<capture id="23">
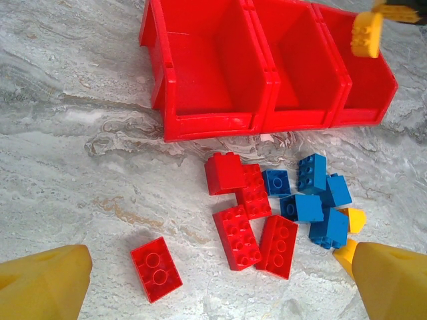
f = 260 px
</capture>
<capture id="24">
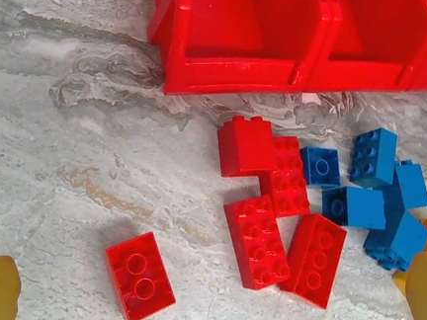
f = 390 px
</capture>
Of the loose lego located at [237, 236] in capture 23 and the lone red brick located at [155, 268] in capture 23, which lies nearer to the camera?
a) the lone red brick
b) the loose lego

a

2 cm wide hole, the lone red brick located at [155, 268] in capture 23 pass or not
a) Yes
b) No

b

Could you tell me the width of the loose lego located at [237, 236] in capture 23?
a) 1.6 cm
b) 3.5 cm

b

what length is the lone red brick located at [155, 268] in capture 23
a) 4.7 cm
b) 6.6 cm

a

